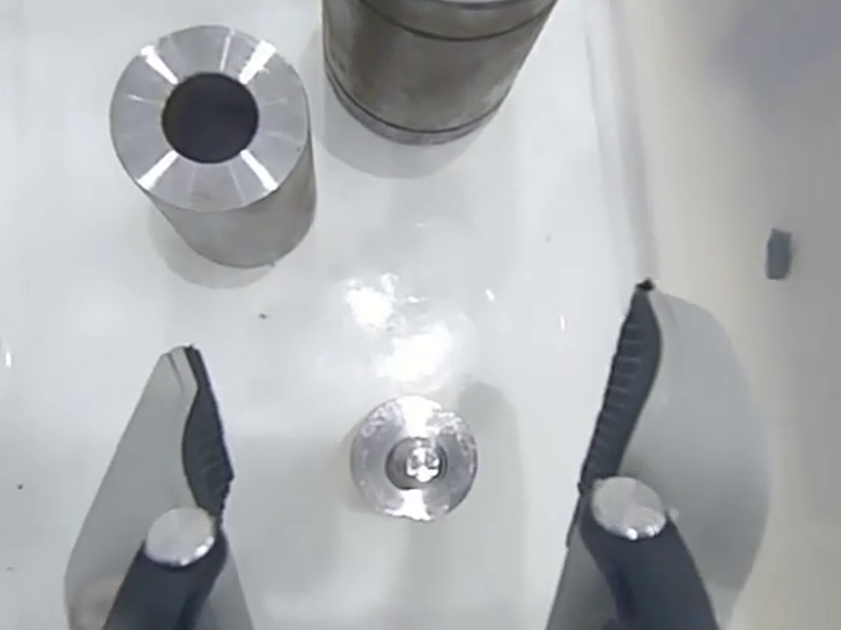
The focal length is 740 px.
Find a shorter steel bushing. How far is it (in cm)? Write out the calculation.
Location: (217, 142)
Edge pixels: (118, 158), (310, 136)
Apparent span = √((310 − 118)² + (158 − 136)²) = 193 px
Physical span ≈ 3.6 cm
Distance = focal length × physical span ÷ apparent span = 740 × 3.6 ÷ 193 = 13.8 cm
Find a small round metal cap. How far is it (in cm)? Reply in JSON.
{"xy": [413, 461], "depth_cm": 18.4}
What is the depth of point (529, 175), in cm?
19.8
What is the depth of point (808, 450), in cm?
14.4
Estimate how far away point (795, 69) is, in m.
0.136
